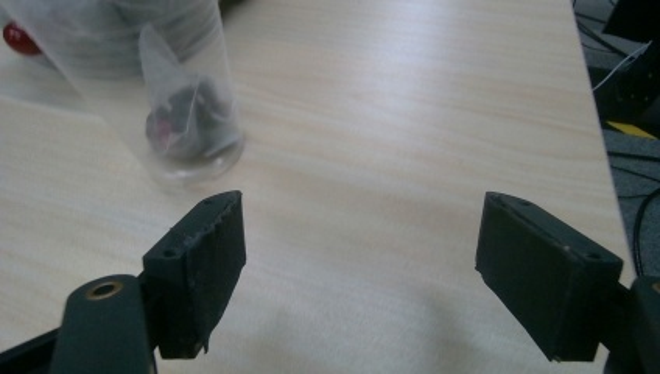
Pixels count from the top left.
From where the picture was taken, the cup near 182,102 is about 13.4cm away.
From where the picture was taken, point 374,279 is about 12.7cm away.
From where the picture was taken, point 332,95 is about 19.4cm away.
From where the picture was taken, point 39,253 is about 13.8cm away.
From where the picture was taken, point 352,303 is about 12.2cm away.
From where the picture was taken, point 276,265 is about 13.2cm away.
